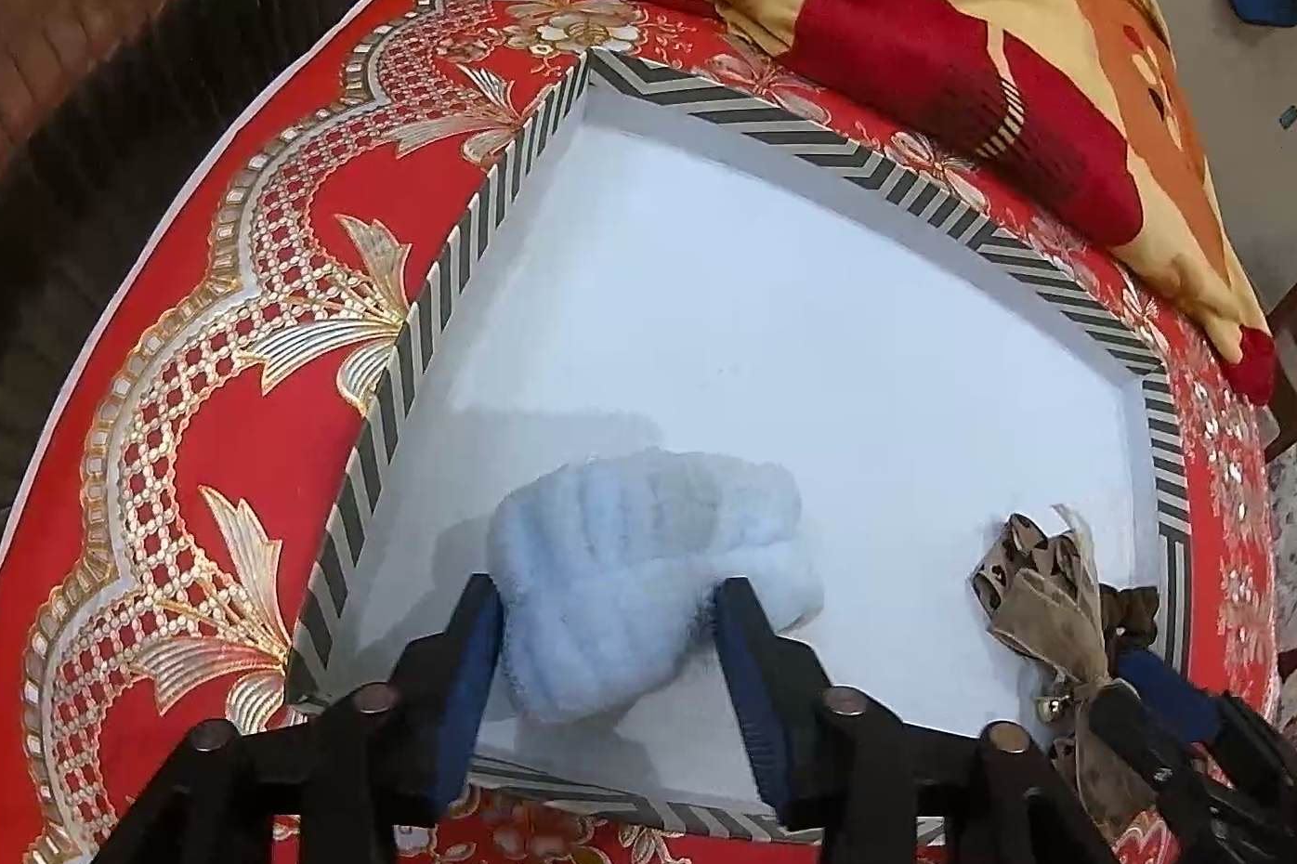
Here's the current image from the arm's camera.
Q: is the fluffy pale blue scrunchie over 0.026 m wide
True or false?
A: true
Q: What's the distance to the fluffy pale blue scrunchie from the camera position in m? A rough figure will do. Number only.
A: 0.11
